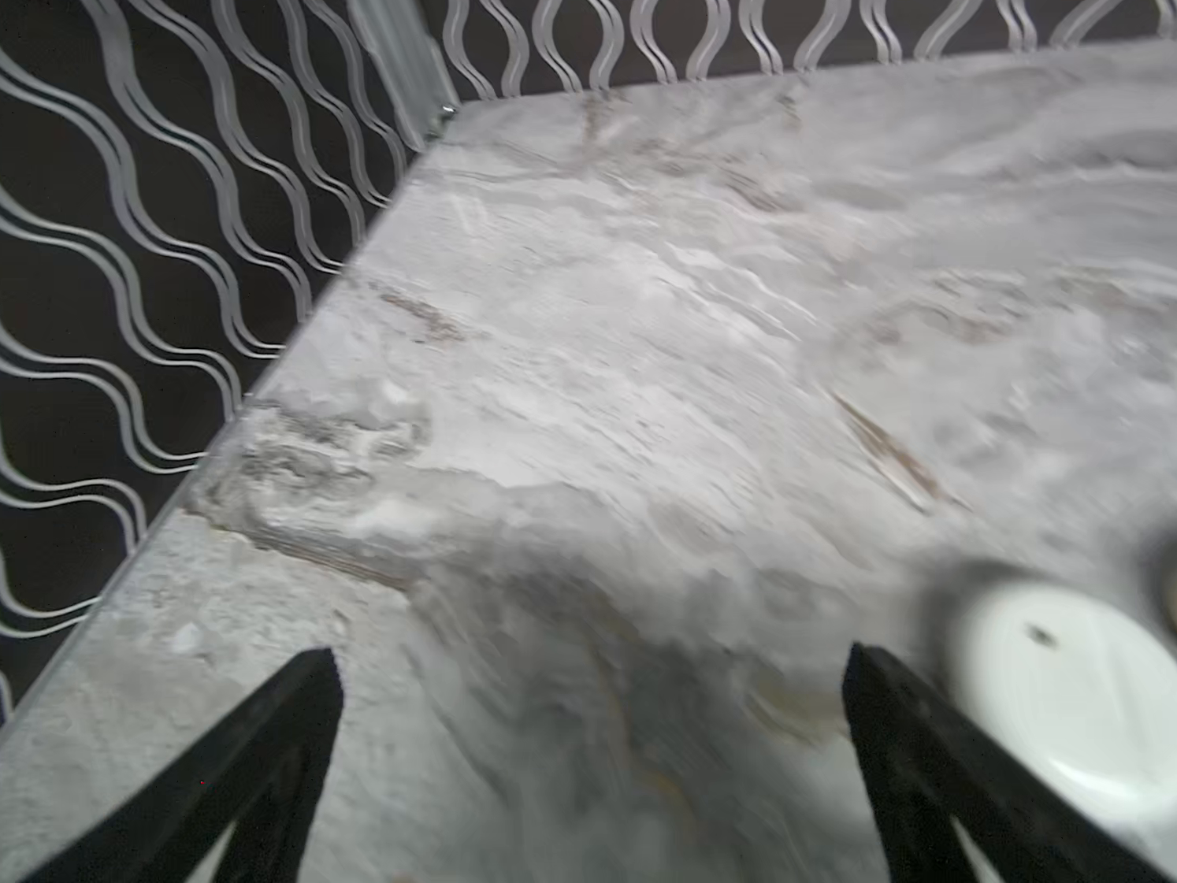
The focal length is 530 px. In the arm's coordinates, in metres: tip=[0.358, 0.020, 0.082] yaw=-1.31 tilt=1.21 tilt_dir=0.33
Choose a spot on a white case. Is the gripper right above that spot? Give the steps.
White case: at (1079, 699)
Going straight down, the gripper lands at: (638, 760)
Offset right in the image ≈ 0.107 m
Offset up in the image ≈ 0.006 m
Image right, in the arm's axes = (cos(yaw), sin(yaw)) = (cos(-1.31), sin(-1.31)) = (0.258, -0.966)
Image up, in the arm's axes = (-sin(yaw), cos(yaw)) = (0.966, 0.258)
Move = offset right × image right + offset up × image up = 0.107 × (0.258, -0.966) + 0.006 × (0.966, 0.258) = (0.033, -0.102) m
Goal = tip + move = (0.358, 0.020) + (0.033, -0.102) = (0.391, -0.082) m
Length of the move = √(0.033² + (-0.102)²) = 0.107 m
Lined up (within 0.02 m)? 0.107 ≥ 0.02, so no
